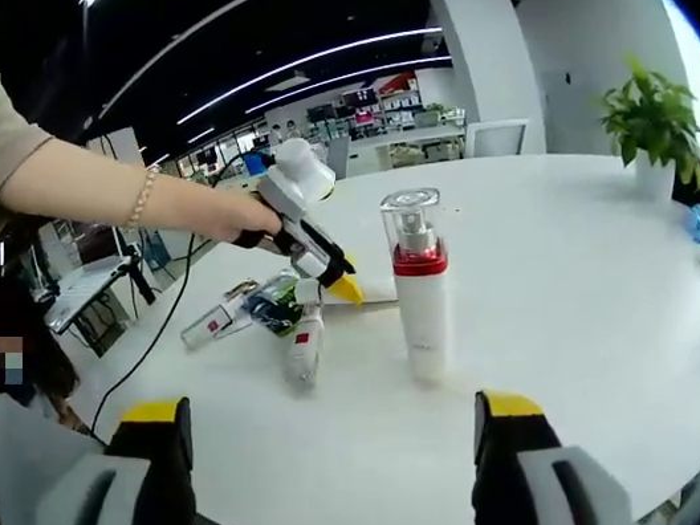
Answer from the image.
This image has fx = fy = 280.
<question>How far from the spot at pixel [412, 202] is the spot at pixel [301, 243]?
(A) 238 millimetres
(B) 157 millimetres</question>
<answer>B</answer>
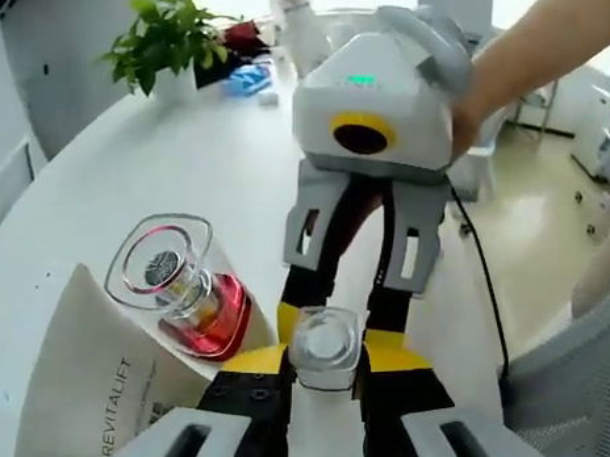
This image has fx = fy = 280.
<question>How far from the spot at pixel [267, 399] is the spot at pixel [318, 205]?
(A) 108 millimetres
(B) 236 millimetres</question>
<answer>A</answer>
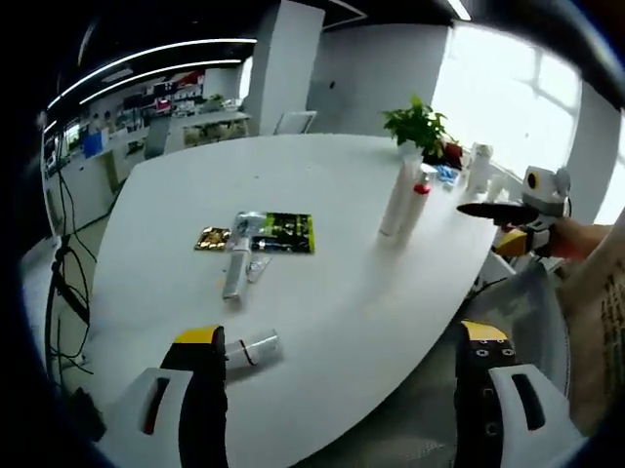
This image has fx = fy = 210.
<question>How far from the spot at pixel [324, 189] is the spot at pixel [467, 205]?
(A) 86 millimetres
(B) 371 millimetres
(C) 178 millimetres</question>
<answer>B</answer>
